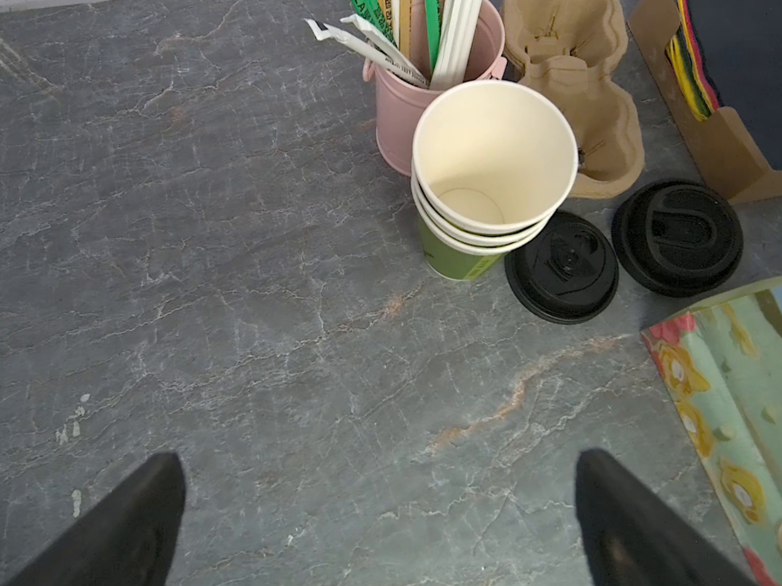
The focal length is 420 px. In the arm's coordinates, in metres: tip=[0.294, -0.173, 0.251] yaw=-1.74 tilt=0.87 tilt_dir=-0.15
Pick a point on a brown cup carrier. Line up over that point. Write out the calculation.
Brown cup carrier: at (565, 26)
Going straight down, the gripper lands at: (373, 447)
Offset right in the image ~ 0.193 m
Offset up in the image ~ 0.349 m
Image right, in the arm's axes = (cos(yaw), sin(yaw)) = (cos(-1.74), sin(-1.74)) = (-0.168, -0.986)
Image up, in the arm's axes = (-sin(yaw), cos(yaw)) = (0.986, -0.168)
Move = offset right * image right + offset up * image up = 0.193 * (-0.168, -0.986) + 0.349 * (0.986, -0.168) = (0.312, -0.249) m
Target = tip + move = (0.294, -0.173) + (0.312, -0.249) = (0.606, -0.422) m
Distance to move = sqrt(0.312**2 + (-0.249)**2) = 0.399 m
Lined up before moving (within 0.02 m)? 0.399 >= 0.02, so no
